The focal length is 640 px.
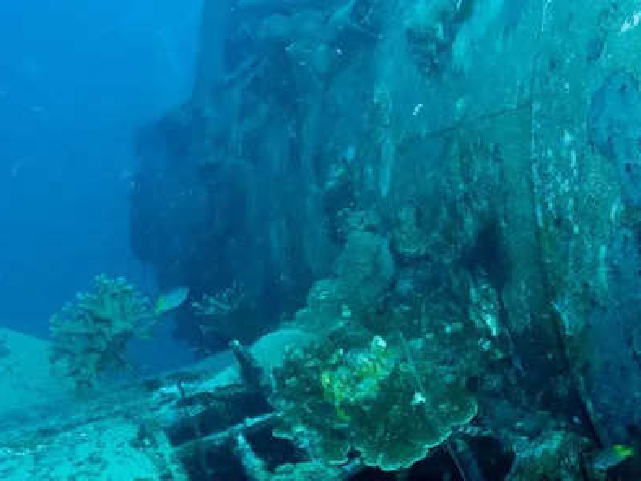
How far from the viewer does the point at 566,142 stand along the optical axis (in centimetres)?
281

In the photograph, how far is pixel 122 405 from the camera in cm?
428

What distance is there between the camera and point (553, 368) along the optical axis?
3.15 m

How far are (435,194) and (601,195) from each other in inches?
67.1

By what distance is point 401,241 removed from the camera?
14.5 feet

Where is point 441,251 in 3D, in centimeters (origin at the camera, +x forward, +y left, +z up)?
(413, -78, -7)

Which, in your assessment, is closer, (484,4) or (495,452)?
(495,452)

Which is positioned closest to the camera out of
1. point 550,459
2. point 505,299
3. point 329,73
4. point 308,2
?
point 550,459

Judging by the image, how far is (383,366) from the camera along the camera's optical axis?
3.70 metres

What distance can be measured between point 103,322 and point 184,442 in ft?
11.6

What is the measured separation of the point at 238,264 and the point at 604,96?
268 inches

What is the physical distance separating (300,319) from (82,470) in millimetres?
1868

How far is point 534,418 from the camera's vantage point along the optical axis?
3266 mm

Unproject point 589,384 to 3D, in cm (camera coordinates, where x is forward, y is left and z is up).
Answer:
(283, -120, -64)

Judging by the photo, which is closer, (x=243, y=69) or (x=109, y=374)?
(x=109, y=374)

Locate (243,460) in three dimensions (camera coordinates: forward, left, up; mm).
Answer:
(3388, 405, -1161)

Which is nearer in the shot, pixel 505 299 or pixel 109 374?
pixel 505 299

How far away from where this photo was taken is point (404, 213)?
4.61 m

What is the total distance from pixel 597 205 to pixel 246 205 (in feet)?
20.7

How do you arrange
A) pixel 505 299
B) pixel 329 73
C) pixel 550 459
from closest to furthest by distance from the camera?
1. pixel 550 459
2. pixel 505 299
3. pixel 329 73

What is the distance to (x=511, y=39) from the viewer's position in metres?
3.56

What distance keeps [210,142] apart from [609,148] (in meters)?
8.17

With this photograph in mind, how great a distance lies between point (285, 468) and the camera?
129 inches
